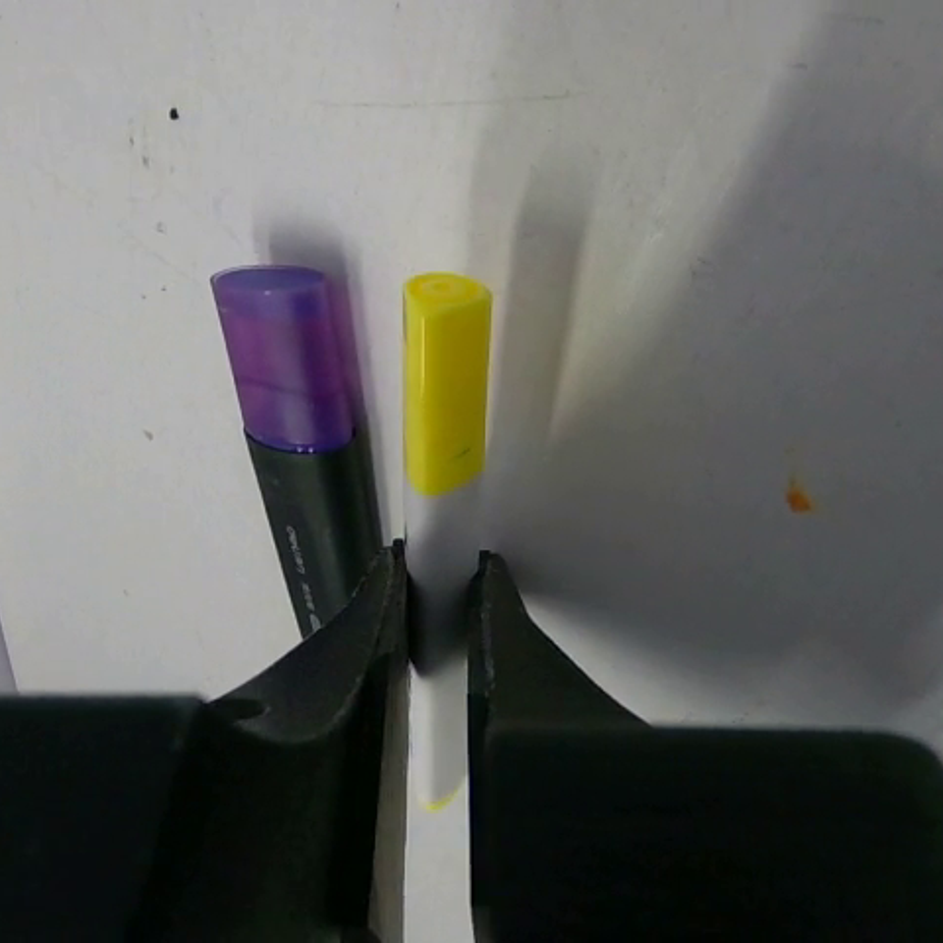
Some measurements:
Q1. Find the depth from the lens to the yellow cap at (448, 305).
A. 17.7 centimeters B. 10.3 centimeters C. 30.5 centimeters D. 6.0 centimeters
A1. B

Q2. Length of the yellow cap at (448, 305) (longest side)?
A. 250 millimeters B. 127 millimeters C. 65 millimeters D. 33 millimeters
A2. D

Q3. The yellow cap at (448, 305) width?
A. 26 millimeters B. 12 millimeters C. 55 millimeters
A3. B

